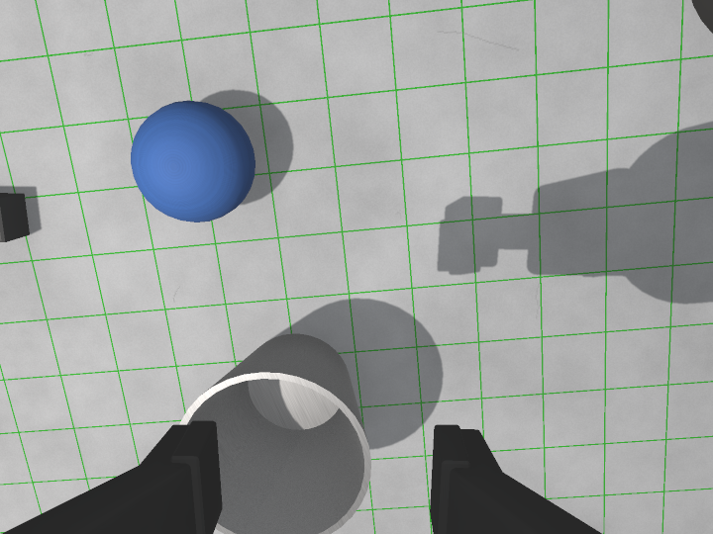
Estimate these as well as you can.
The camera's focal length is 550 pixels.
Are the camera and the spot at pixel 449,59 less than 30 inches apart? Yes
Which of the cup at 287,440 and the ball at 193,161 is at the front, depth-wise? ball
Tell me the distance from the camera to the spot at pixel 421,304. (in inches) Digits only. 12.0
How much distance separates the camera from the spot at pixel 114,44? (in inches) Digits only. 10.9
Give me the depth of the spot at pixel 314,271. (in inches) Digits only. 11.9
